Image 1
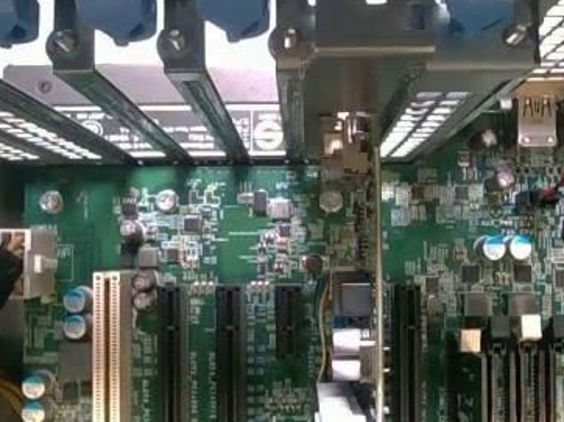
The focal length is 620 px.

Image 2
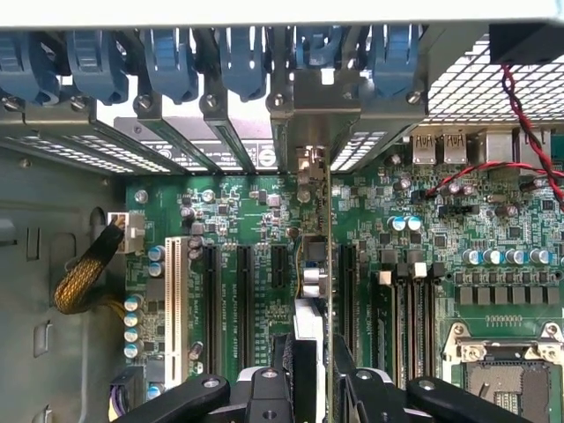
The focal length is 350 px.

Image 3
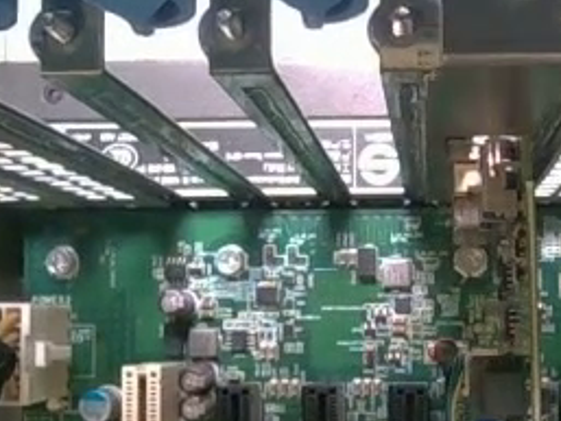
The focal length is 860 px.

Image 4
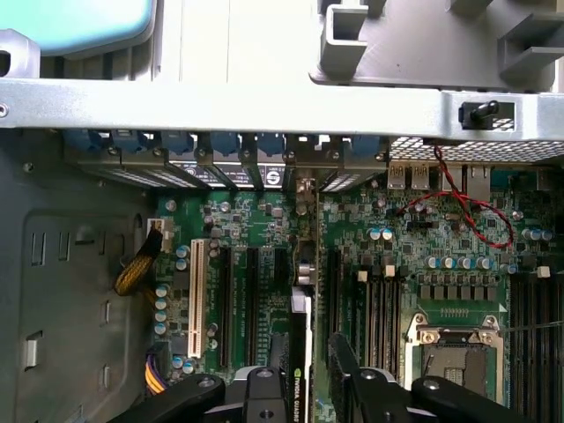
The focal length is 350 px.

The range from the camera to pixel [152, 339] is 267 mm.
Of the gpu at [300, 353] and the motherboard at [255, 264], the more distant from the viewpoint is the motherboard.
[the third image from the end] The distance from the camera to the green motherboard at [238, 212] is 214 mm.
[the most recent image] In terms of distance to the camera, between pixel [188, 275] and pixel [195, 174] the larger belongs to pixel [188, 275].
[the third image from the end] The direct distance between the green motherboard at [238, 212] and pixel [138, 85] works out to 118 mm.
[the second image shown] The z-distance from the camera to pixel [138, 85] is 103 mm.
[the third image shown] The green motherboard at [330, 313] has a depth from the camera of 210 mm.
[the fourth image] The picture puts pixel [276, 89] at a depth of 118 mm.
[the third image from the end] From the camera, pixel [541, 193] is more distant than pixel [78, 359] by 34 mm.
